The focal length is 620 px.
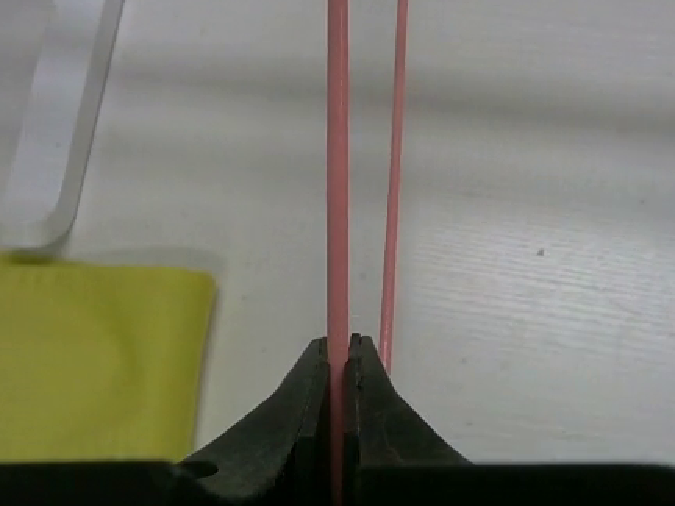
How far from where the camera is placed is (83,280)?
30.4cm

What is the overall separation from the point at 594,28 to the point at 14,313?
32.8 cm

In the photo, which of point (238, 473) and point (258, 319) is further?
point (258, 319)

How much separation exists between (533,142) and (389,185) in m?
0.075

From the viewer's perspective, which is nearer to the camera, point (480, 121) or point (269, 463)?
point (269, 463)

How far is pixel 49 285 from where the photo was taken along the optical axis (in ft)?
1.013

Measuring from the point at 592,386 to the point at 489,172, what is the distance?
0.114 m

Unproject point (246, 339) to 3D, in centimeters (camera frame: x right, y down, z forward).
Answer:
(-4.4, 4.3, 30.4)

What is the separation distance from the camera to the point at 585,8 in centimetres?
32.4

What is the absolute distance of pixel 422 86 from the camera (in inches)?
12.83

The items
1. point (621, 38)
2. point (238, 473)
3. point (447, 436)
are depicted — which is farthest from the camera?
point (621, 38)

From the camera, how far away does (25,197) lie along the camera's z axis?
1.053 ft

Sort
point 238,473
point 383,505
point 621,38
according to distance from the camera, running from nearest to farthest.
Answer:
1. point 383,505
2. point 238,473
3. point 621,38

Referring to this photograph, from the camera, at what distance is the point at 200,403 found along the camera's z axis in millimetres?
299

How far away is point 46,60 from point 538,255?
27.8 centimetres

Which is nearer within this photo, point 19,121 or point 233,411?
point 233,411

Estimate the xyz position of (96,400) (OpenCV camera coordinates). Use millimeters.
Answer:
(-111, 68, 288)

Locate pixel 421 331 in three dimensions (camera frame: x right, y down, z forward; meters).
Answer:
(0.040, 0.038, 0.292)

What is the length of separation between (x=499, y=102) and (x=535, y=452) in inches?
6.84

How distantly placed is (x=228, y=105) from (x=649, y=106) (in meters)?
0.219

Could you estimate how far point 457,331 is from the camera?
29.0 cm

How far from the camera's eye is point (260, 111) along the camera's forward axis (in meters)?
0.336

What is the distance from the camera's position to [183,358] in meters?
0.285
